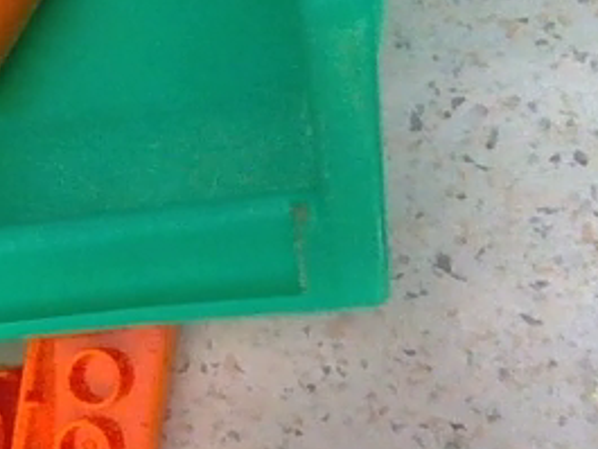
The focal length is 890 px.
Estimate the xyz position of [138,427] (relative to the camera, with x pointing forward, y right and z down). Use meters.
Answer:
(0.191, -0.035, 0.045)

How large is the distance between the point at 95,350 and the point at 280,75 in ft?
0.242

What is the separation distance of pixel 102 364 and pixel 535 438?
0.093 m

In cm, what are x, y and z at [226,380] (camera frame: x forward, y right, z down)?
(19.8, -1.6, 3.5)

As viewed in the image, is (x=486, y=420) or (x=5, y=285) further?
(x=486, y=420)

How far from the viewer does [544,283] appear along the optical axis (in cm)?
19.5

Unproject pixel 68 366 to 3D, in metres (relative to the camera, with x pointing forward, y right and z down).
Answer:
(0.189, -0.051, 0.031)

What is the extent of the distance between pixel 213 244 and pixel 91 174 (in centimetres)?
5.6

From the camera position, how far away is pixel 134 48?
0.204 m

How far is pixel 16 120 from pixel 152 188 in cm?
3.7

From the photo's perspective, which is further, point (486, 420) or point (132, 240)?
point (486, 420)

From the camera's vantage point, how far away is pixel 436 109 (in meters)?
0.201

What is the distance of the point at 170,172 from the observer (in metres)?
0.201

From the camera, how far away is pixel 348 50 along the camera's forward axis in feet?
0.424

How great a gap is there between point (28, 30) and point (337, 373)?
0.355 feet

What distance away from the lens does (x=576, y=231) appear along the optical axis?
0.196 m

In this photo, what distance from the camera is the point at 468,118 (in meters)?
0.200

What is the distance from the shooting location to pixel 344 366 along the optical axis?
197 millimetres

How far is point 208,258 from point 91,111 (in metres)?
0.062

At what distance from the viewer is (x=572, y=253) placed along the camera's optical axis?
195mm
